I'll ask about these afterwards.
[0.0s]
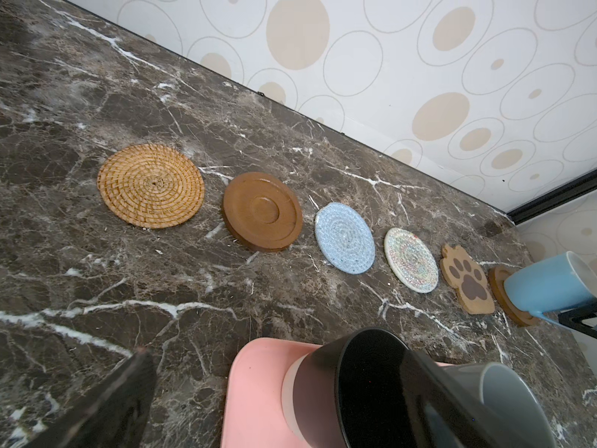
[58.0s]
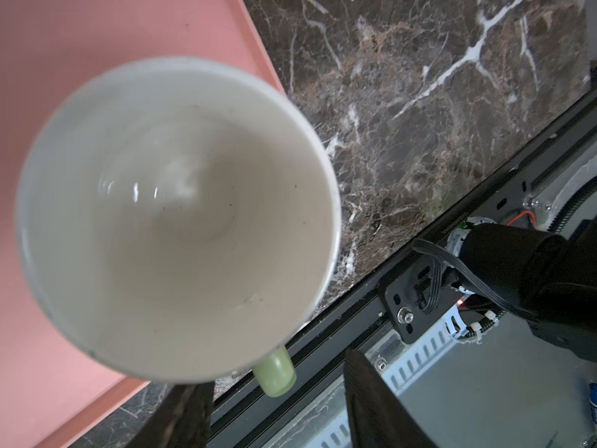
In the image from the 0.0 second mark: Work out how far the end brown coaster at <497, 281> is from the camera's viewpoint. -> 20.1 inches
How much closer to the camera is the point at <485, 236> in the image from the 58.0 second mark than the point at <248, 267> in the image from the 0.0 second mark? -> 2.2 inches
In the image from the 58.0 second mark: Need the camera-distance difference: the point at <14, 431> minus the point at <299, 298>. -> 2.0 inches
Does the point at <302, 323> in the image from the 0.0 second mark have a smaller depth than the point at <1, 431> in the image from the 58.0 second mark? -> no
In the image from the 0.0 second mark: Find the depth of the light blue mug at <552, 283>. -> 17.7 inches
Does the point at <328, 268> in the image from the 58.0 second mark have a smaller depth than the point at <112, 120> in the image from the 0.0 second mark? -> yes
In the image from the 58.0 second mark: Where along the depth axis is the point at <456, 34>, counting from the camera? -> 8.8 inches
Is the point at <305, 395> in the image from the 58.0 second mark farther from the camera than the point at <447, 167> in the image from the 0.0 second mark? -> no
